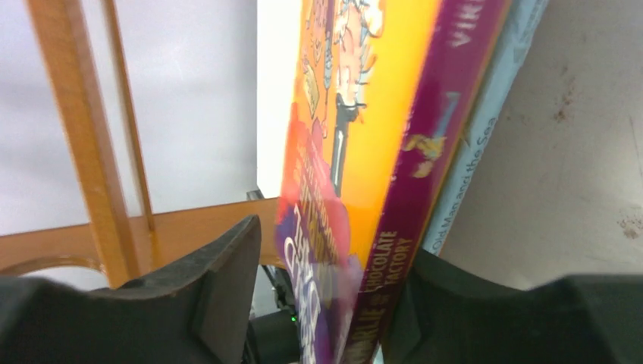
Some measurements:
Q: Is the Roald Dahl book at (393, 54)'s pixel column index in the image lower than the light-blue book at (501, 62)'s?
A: yes
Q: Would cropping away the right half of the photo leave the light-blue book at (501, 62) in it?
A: no
